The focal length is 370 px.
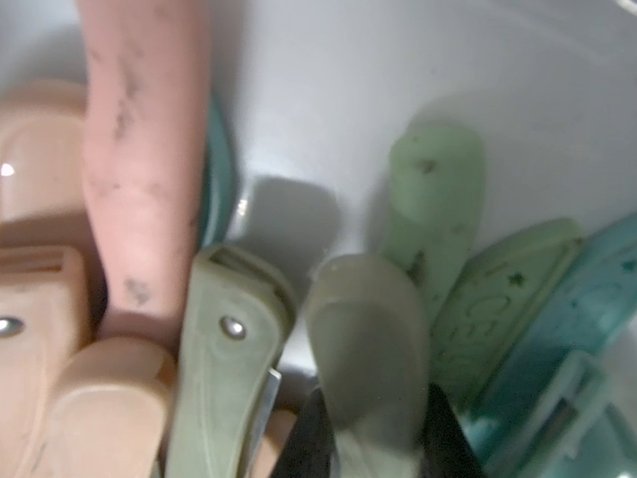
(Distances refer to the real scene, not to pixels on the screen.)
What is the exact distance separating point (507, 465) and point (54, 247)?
10.7cm

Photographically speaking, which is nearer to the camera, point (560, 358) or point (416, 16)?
point (416, 16)

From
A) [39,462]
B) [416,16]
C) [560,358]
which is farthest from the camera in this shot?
[39,462]

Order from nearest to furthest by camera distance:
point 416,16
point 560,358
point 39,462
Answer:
point 416,16
point 560,358
point 39,462

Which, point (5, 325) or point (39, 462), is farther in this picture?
point (39, 462)

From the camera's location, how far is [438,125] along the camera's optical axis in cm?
6.3

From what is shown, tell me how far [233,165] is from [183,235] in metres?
0.015

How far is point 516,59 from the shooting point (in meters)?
0.054

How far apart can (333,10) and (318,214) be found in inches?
1.44

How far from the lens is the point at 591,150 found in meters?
0.058

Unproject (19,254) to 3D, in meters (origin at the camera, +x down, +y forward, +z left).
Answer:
(0.002, 0.078, 0.053)

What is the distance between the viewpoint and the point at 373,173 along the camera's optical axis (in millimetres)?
71

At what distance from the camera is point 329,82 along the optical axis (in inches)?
2.52

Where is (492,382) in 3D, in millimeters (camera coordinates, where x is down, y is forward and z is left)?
(31, 85, -42)

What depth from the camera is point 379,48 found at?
2.33 inches

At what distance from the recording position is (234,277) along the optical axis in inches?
2.90

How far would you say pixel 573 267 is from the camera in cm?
6.6

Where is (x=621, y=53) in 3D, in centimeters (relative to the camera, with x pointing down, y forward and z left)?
(-2.8, 5.0, -4.9)

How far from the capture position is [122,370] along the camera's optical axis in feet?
0.268

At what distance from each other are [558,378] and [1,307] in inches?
4.33

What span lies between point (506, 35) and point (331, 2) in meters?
0.029

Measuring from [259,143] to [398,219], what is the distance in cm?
3.0

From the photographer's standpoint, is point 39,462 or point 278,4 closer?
point 278,4
